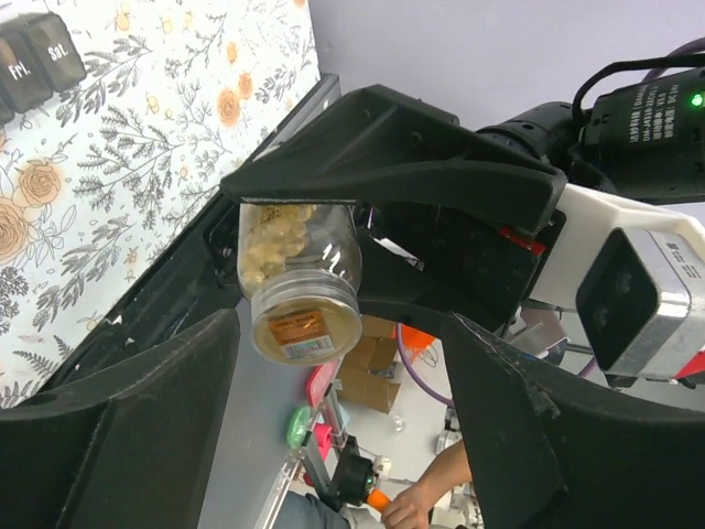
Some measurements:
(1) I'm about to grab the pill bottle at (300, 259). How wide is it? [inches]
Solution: 1.8 inches.
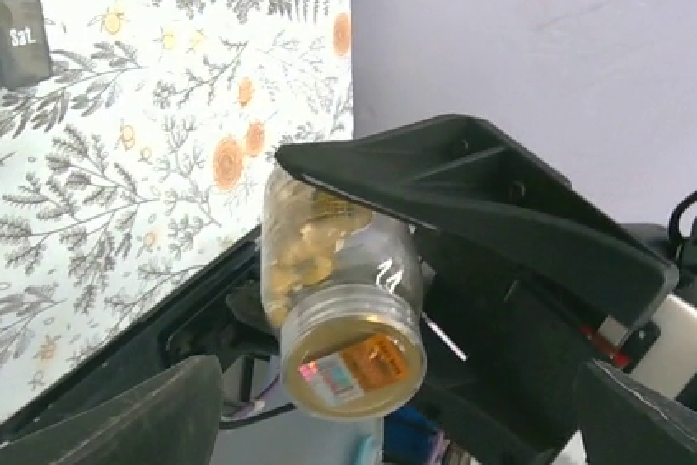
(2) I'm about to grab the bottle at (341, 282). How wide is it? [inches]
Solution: 1.9 inches.
